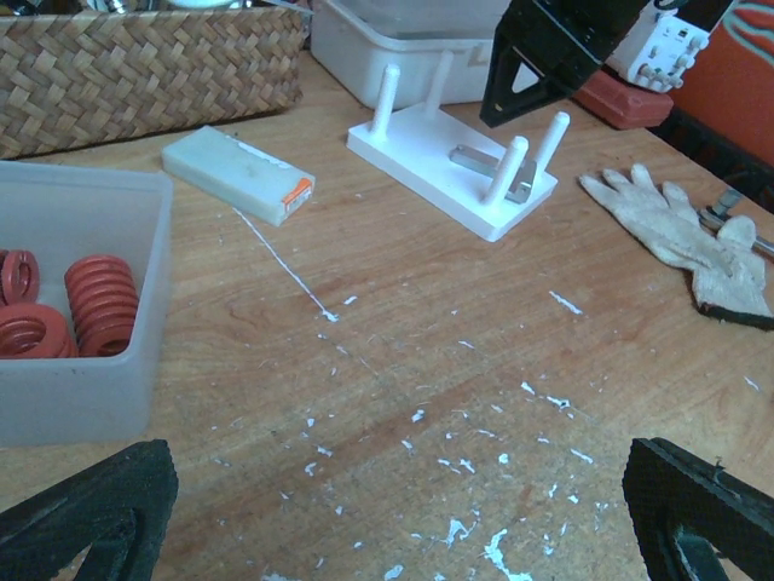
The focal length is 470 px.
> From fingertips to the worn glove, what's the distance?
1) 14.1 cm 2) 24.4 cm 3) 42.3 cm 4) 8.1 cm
3
